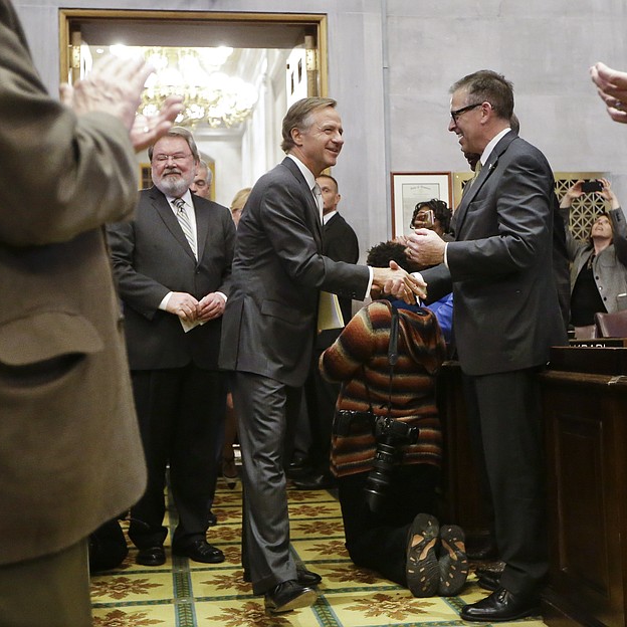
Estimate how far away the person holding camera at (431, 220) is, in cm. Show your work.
Endpoints: (442, 200), (443, 239)
Actual size ≈ 23.6 cm
Apparent size = √((443 − 442)² + (239 − 200)²) = 39 px
Focal length ≈ 940 px
Distance = focal length × actual size / apparent size = 940 × 23.6 / 39 = 568.8 cm
